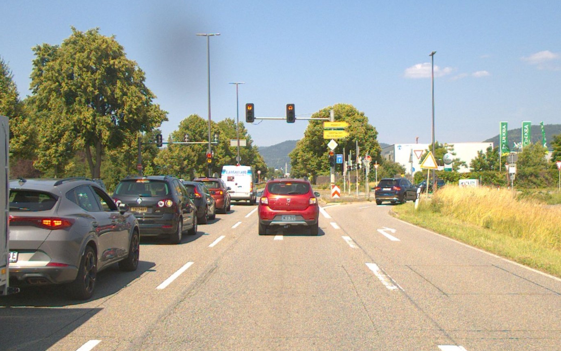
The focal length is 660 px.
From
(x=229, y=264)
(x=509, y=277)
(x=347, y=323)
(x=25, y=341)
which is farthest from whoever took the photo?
(x=229, y=264)

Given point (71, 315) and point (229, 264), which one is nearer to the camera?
point (71, 315)

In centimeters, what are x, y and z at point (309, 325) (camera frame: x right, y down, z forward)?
(32, 154, 705)

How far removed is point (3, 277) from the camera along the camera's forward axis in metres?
6.35

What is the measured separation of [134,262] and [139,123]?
62.6 metres

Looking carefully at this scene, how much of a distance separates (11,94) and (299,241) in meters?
37.0

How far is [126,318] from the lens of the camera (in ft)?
23.8

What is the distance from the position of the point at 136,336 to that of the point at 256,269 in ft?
16.3

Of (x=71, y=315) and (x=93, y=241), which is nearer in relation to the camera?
(x=71, y=315)

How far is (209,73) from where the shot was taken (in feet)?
168

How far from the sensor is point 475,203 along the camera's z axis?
88.2ft

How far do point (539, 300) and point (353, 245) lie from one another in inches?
294

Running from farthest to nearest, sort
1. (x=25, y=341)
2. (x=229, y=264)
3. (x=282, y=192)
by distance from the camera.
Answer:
1. (x=282, y=192)
2. (x=229, y=264)
3. (x=25, y=341)

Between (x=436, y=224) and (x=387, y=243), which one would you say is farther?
(x=436, y=224)

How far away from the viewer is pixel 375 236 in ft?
59.4

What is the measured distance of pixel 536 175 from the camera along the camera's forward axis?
247 ft

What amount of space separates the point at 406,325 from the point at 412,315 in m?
0.52

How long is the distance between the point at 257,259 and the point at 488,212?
43.4 ft

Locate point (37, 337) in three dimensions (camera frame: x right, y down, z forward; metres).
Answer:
(-2.41, 1.53, 6.56)

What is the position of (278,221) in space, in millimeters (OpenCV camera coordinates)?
(-67, 1186, 17920)

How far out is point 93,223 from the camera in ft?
28.6

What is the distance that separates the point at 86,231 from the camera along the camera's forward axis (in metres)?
8.37

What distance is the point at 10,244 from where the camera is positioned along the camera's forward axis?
6453 mm
